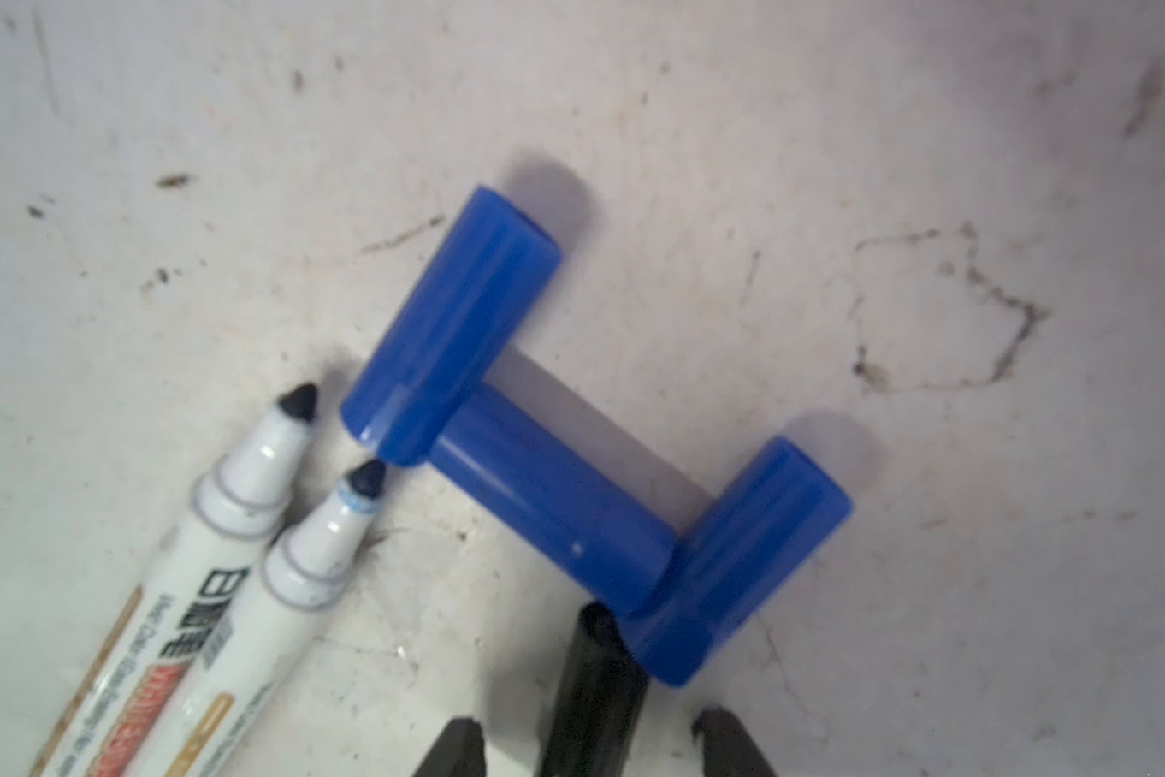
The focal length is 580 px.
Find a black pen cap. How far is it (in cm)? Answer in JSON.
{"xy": [585, 763], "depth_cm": 8.7}
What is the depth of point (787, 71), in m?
0.069
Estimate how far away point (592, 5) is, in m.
0.070
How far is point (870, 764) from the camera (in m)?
0.095
